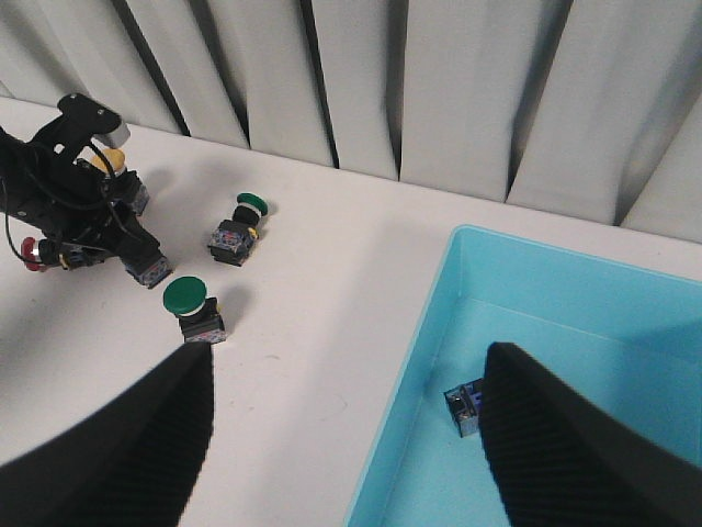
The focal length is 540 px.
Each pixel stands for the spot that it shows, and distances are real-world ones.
[INFO] measured distance the spot at pixel <255, 46> to the spot at pixel <502, 179>: 294 mm
[INFO] proximity winner the spot at pixel <483, 38> vs the spot at pixel <466, 333>: the spot at pixel <483, 38>
[INFO] the spot at pixel <255, 46> z-depth: 539 mm
[INFO] distance from camera to the spot at pixel <693, 146>: 465 mm
[INFO] the spot at pixel <95, 294> z-depth: 583 mm
[INFO] the spot at pixel <502, 179> depth estimate: 589 mm
